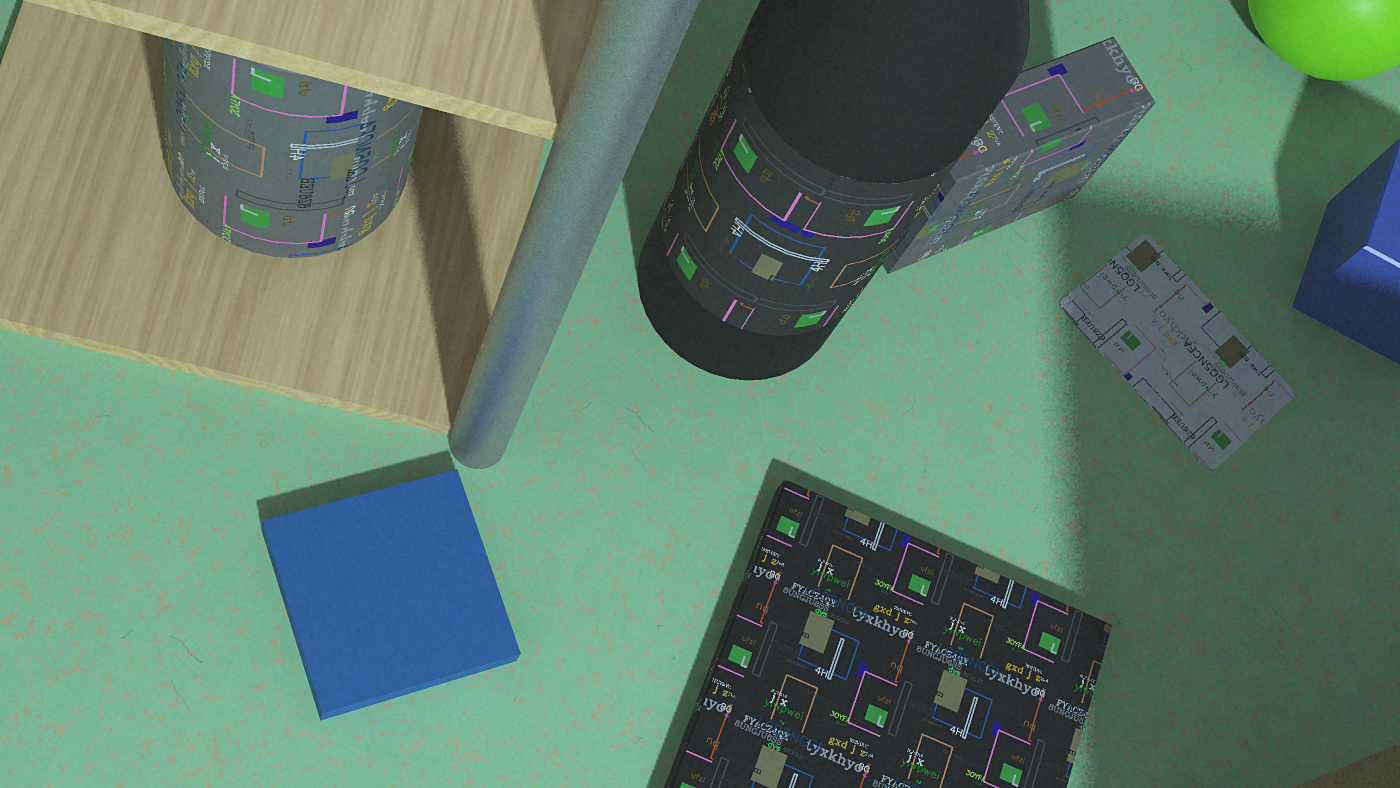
Not the pixel distance, the real one: how far is the tile at [389, 593] from the spot at [1265, 703], in centimeters?
Answer: ~31.7 cm
What's the distance to the box at [1032, 149] from the camera position, in centimeters?
Answer: ~70.7 cm
Tell me: the card at [1177, 351] or the tile at [389, 593], which is nearer the camera?
Answer: the tile
Find the distance between the card at [1177, 351] and the box at [1032, 149]. Answer in centimeters.
Answer: ~11.9 cm
